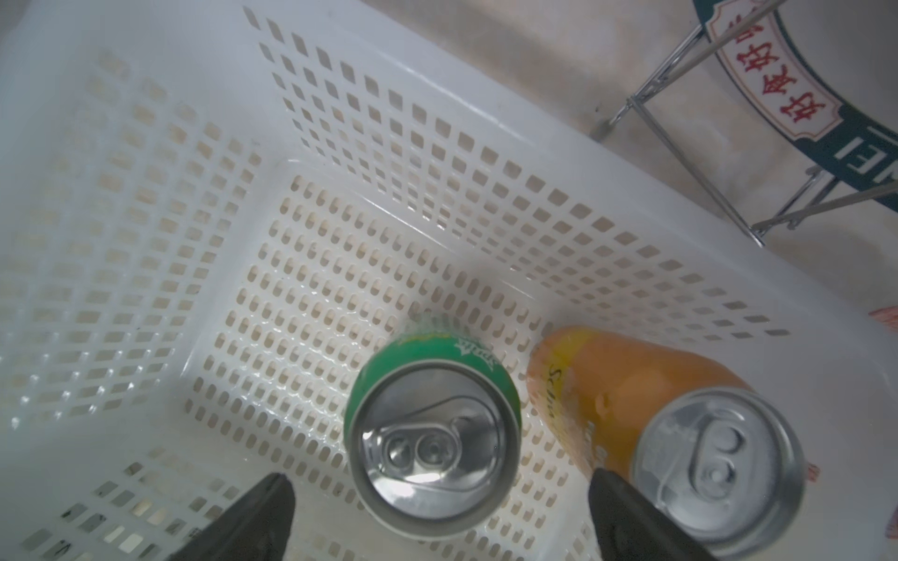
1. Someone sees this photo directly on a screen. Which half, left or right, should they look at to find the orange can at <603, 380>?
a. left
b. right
b
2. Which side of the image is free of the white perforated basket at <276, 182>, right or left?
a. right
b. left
a
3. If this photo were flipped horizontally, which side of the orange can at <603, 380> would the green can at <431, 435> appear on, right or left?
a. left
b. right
b
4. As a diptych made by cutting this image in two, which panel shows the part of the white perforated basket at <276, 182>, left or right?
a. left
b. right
a
